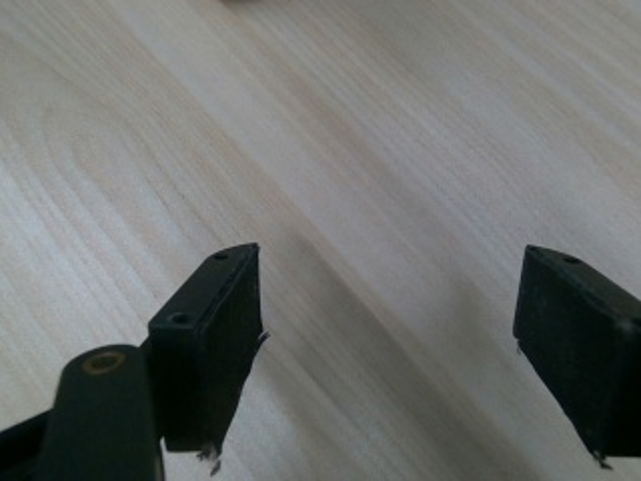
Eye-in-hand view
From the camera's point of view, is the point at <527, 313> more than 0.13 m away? No.
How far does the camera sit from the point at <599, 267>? From where the picture was taken, the point at <599, 267> is about 12 cm away.
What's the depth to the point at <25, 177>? From the viewpoint of this photo, the point at <25, 177> is 14 cm away.
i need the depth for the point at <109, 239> From where the picture was taken, the point at <109, 239> is about 13 cm away.
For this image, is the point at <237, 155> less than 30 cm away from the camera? Yes.
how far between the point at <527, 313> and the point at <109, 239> The straight-line distance between the point at <527, 313> and the point at <109, 239> is 11 cm.
